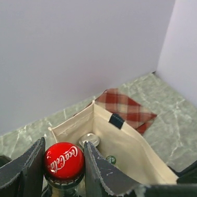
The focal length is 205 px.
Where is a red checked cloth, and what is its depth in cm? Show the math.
Pixel: (127, 111)
Edge pixels: (102, 93), (150, 125)
Size in the image = sqrt((150 - 102)^2 + (125 - 93)^2) = 58 px
Real size: about 23.5 cm
Depth = focal length * real size / size in the image = 205 * 23.5 / 58 = 83.1 cm
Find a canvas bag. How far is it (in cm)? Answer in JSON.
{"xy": [132, 150], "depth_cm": 53.8}
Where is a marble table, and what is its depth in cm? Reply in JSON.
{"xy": [179, 124], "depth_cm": 79.9}
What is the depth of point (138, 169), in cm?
54.9
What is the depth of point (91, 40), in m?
0.722
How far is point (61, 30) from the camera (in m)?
0.645
